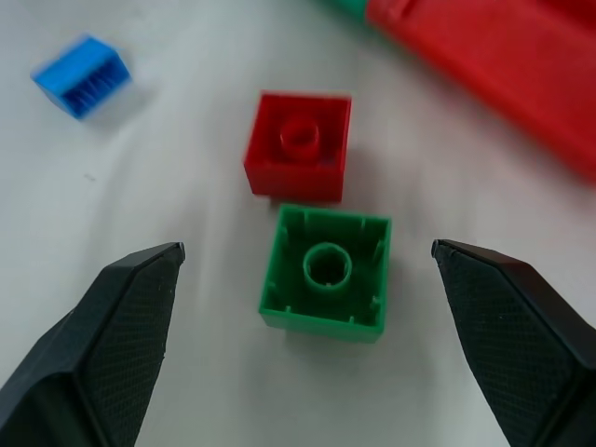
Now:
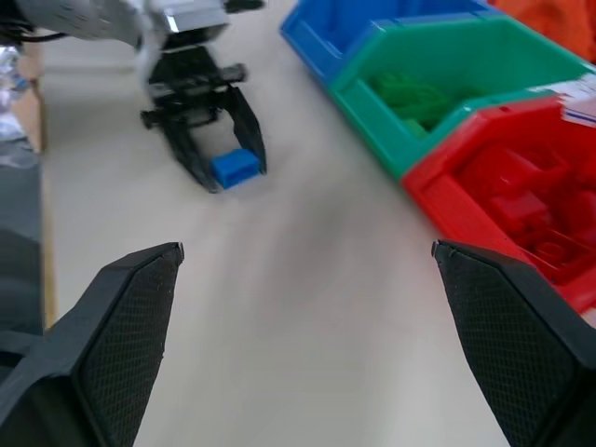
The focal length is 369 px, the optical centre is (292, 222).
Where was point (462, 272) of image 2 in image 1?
on the gripper
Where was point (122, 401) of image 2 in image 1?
on the gripper
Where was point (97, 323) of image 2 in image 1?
on the gripper
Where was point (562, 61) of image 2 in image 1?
out of view
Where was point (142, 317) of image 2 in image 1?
on the gripper
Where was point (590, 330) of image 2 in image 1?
on the gripper
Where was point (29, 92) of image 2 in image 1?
out of view
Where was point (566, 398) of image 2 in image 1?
on the gripper
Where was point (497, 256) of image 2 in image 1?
on the gripper
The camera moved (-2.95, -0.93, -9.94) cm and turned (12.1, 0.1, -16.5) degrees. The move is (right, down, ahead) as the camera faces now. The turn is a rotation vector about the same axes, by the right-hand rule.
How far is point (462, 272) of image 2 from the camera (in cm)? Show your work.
Same point in image 1: it moves with the camera, so can't triangulate
Estimated depth ≈ 8.8 cm
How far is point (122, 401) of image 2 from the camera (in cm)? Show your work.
Same point in image 1: it moves with the camera, so can't triangulate
Estimated depth ≈ 6.5 cm
